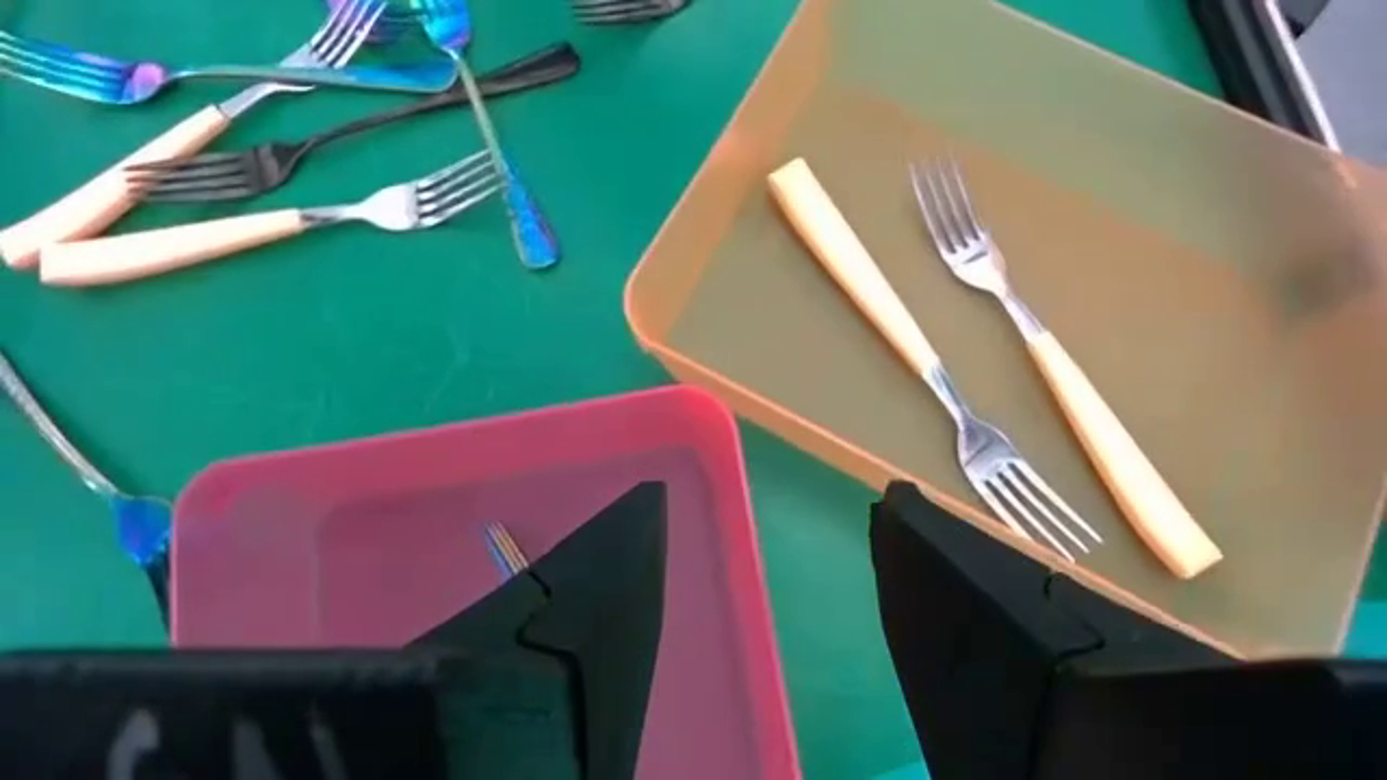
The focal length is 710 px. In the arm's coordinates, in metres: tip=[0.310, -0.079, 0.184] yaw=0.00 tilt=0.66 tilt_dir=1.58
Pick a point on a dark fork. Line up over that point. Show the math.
Dark fork: pixel (224, 174)
Spot straight below the gripper: (733, 574)
Gap right in the image ≈ -0.236 m
Gap up in the image ≈ 0.178 m
Image right, in the arm's axes = (cos(yaw), sin(yaw)) = (cos(0.00), sin(0.00)) = (1.000, 0.000)
Image up, in the arm's axes = (-sin(yaw), cos(yaw)) = (0.000, 1.000)
Move = gap right × image right + gap up × image up = -0.236 × (1.000, 0.000) + 0.178 × (0.000, 1.000) = (-0.236, 0.178) m
New position = tip + move = (0.310, -0.079) + (-0.236, 0.178) = (0.074, 0.099) m
Length of the move = √((-0.236)² + 0.178²) = 0.296 m
Lined up before the move (within 0.02 m)? 0.296 ≥ 0.02, so no
